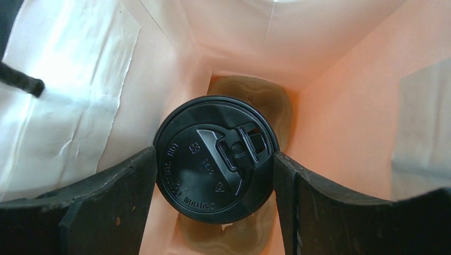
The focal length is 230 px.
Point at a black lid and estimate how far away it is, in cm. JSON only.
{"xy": [215, 143], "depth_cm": 14.5}
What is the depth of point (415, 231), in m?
0.040
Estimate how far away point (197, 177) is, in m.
0.146
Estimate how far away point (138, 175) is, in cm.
11.4
